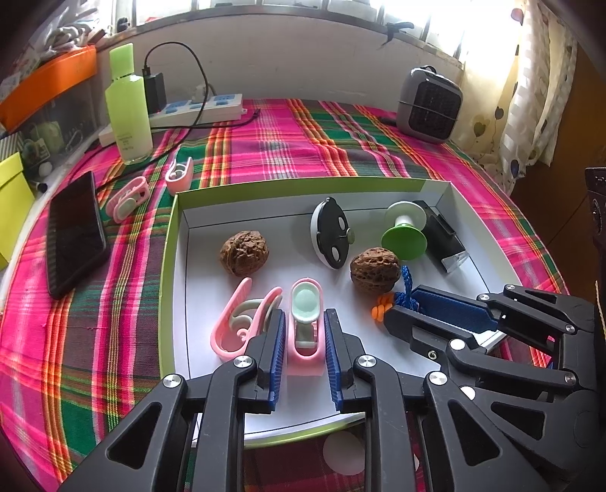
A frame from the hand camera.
- closest between the spot at [295, 106] and the spot at [252, 145]: the spot at [252, 145]
- more distant: the spot at [361, 94] or the spot at [468, 288]: the spot at [361, 94]
- the spot at [297, 246] depth: 16.2 cm
- sensor-to-spot at [366, 85] distance: 44.3 cm
- the spot at [214, 362] z distance from camera: 10.9 cm
- Euclidean the spot at [361, 94]–the spot at [366, 85]: 2.7 cm
